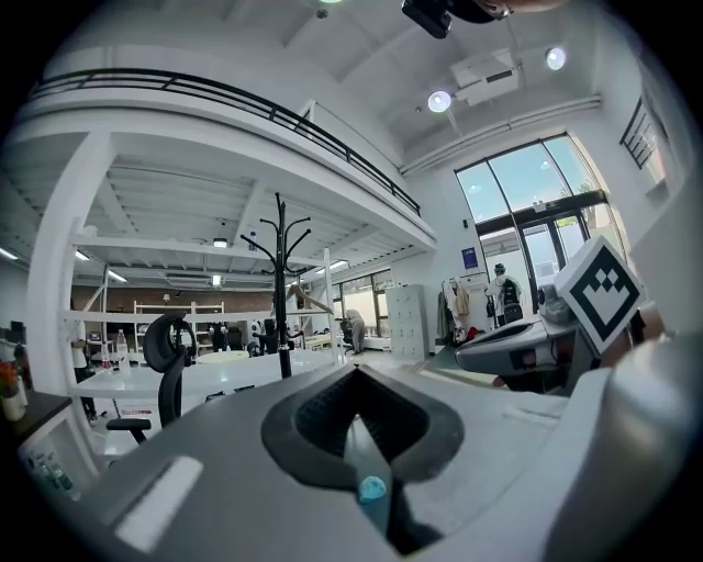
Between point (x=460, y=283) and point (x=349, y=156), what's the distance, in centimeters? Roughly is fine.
332 centimeters
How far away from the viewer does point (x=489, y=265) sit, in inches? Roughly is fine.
125 inches
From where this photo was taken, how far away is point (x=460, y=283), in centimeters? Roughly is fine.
328 centimeters
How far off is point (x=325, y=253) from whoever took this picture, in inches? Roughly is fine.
59 inches
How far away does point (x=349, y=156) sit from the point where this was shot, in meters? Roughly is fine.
2.25 meters
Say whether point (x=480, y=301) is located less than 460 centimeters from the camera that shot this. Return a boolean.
true
